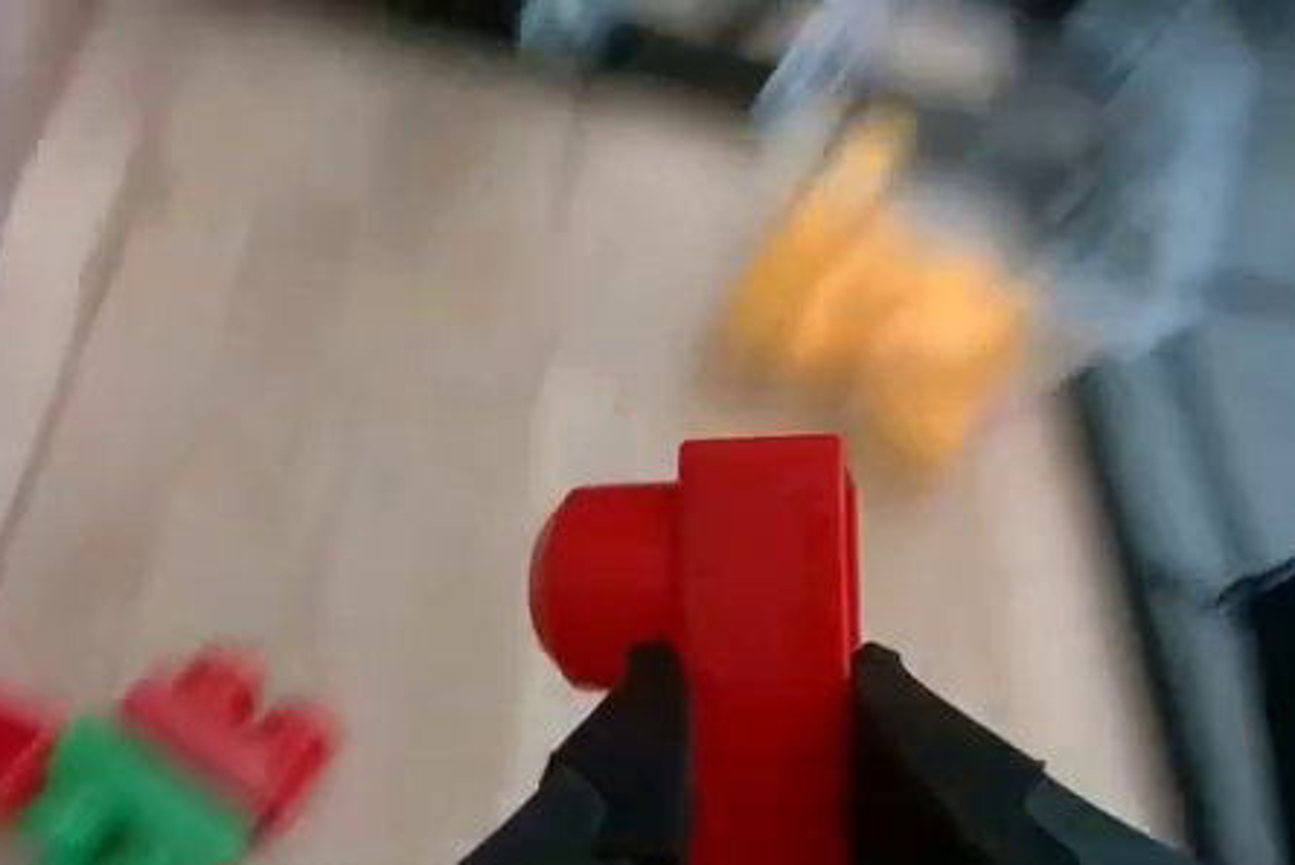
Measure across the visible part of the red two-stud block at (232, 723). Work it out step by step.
True span ≈ 5.9 cm
Opposite edges: (173, 673), (311, 790)
Apparent span = √((311 - 173)² + (790 - 673)²) = 181 px
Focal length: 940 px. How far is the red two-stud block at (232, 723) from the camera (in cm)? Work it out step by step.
Distance = focal length × true span / apparent span = 940 × 5.9 / 181 = 30.6 cm
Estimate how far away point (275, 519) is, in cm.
37.0
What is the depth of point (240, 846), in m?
0.30
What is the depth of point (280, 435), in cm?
38.8
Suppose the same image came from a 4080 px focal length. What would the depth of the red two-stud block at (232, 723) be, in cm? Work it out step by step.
Distance = focal length × true span / apparent span = 4080 × 5.9 / 181 = 133.0 cm
